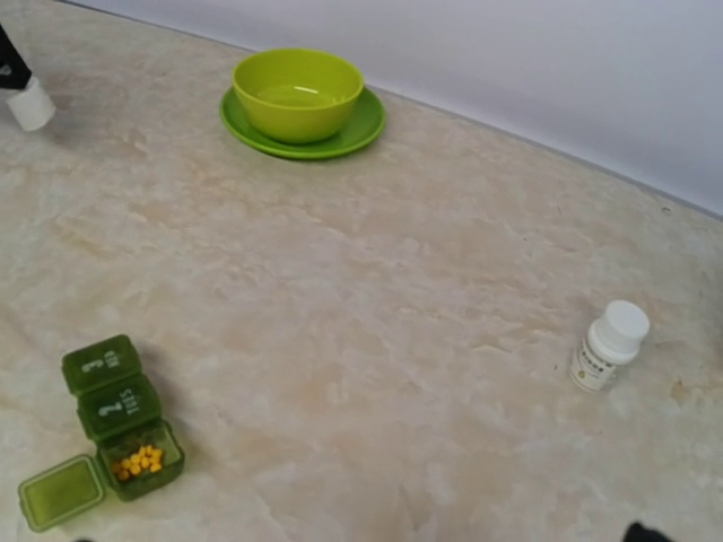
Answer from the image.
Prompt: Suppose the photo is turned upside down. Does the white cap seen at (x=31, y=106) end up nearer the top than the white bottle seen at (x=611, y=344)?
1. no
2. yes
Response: 1

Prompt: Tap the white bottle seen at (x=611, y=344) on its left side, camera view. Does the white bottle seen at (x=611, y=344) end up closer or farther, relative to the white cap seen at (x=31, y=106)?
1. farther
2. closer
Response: 1

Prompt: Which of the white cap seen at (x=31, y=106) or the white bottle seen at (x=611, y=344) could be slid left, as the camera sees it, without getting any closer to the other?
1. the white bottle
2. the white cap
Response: 2

